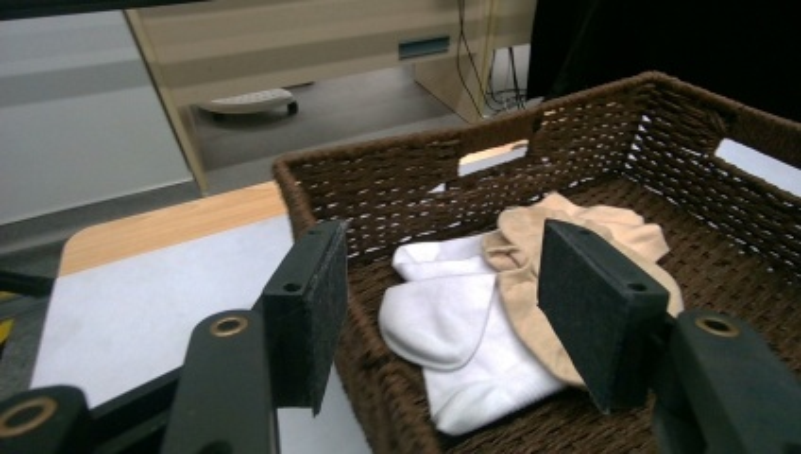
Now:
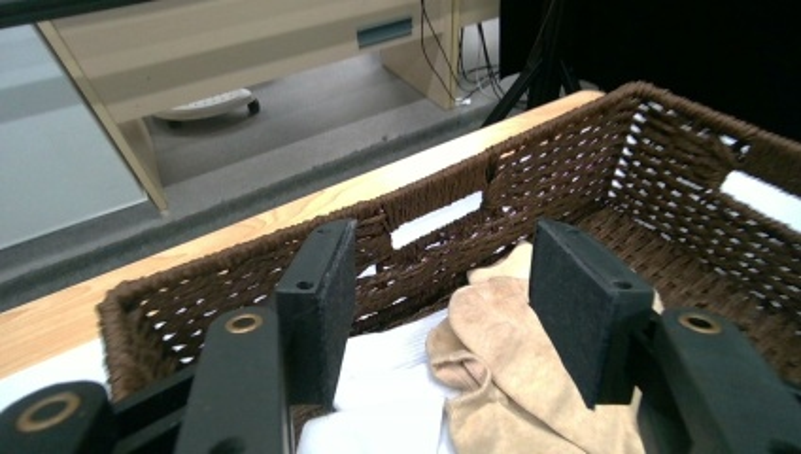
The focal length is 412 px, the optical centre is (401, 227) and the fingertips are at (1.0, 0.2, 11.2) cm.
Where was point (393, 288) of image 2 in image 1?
[455, 206]
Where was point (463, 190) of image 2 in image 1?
[516, 134]
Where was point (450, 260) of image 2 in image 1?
[497, 194]
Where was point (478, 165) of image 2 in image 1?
[529, 116]
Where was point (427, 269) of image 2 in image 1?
[481, 197]
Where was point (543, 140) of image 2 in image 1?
[577, 107]
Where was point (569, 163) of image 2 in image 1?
[596, 130]
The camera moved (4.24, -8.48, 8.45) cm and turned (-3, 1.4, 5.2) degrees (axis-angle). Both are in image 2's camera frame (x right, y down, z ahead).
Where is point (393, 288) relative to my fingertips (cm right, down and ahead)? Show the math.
In image 1: (455, 206)
Lens distortion: small
Without the rotation = (455, 206) rotated by (3, -1.4, -5.2) degrees = (442, 180)
Parallax in y = 180 - 288 = -108 px
Pixels from centre = 180 - 227 = -47 px
Depth = (focal length * move down - pixels from centre * move ahead) / parallax = (412 * (-8.48) - (-47) * 8.45) / (-108) = (-3493.76 - (-397.15)) / (-108) = -3096.61 / (-108) = 28.7 cm
Right of the camera = (x - centre x) * depth / focal length = (393 - 401) * 28.7 / 412 = -0.6 cm
Down from the camera = (y - centre y) * depth / focal length = (288 - 227) * 28.7 / 412 = 4.2 cm
Offset = (right, down, depth) - fingertips = (-0.6, 4.2, 28.7) - (1.0, 0.2, 11.2) = (-1.6, 4.0, 17.5) cm
Would closing now pinch that exact spot? no
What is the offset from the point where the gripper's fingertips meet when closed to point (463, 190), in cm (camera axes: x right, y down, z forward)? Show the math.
In image 1: (516, 134)
Lens distortion: small
Without the rotation = (516, 134) rotated by (3, -1.4, -5.2) degrees = (497, 102)
Parallax in y = 102 - 190 = -88 px
Pixels from centre = 102 - 227 = -125 px
Depth = (focal length * move down - pixels from centre * move ahead) / parallax = (412 * (-8.48) - (-125) * 8.45) / (-88) = (-3493.76 - (-1056.25)) / (-88) = -2437.51 / (-88) = 27.7 cm
Right of the camera = (x - centre x) * depth / focal length = (463 - 401) * 27.7 / 412 = 4.2 cm
Down from the camera = (y - centre y) * depth / focal length = (190 - 227) * 27.7 / 412 = -2.5 cm
Offset = (right, down, depth) - fingertips = (4.2, -2.5, 27.7) - (1.0, 0.2, 11.2) = (3.2, -2.7, 16.5) cm
Would closing now pinch that exact spot? no
